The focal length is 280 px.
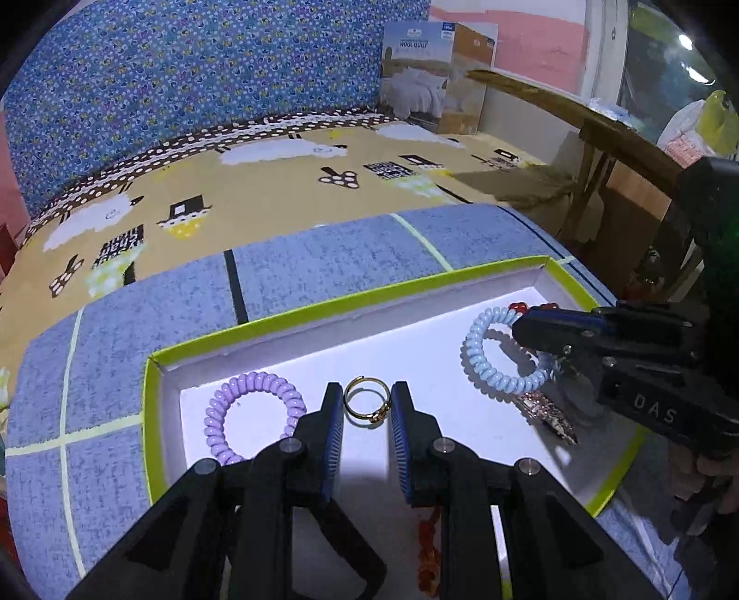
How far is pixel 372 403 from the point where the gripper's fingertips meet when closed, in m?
0.012

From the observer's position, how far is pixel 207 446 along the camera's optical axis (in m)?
0.113

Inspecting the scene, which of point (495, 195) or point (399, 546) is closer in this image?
point (399, 546)

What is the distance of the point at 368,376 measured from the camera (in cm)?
14.7

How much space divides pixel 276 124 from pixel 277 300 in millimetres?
1018

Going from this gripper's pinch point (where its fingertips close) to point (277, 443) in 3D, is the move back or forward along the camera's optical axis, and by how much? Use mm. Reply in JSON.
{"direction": "back", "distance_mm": 55}

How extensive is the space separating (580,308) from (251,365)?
23.1cm

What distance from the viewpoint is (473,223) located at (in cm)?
27.1

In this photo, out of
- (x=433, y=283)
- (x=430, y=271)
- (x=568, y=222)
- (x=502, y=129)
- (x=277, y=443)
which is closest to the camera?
(x=277, y=443)

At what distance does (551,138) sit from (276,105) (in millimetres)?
1135

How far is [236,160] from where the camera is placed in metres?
0.586

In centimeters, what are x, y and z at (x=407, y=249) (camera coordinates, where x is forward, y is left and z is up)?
(22.4, -3.4, 5.5)

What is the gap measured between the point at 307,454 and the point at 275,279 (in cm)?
14.2

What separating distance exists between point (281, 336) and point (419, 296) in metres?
0.080

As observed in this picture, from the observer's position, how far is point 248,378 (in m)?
0.133

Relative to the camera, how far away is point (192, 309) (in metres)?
0.168

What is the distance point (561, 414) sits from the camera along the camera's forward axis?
0.435ft

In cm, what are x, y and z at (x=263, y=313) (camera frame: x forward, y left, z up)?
(17.1, 6.4, 0.2)

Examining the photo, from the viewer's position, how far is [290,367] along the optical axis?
0.146 metres

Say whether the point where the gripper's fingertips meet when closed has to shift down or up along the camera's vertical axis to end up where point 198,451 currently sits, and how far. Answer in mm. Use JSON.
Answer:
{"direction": "down", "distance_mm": 31}

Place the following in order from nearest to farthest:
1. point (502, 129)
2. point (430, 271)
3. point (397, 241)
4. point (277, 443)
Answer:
point (277, 443) → point (430, 271) → point (397, 241) → point (502, 129)

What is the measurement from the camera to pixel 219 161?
1.934 feet

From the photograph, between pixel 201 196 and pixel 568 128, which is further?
pixel 568 128

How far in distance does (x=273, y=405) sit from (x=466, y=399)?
10.0cm

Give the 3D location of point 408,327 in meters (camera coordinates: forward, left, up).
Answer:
(0.171, -0.026, -0.006)

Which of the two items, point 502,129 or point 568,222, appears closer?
point 568,222

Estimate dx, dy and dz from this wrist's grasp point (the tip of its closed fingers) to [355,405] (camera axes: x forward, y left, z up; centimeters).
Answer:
(0.6, 0.5, -0.9)
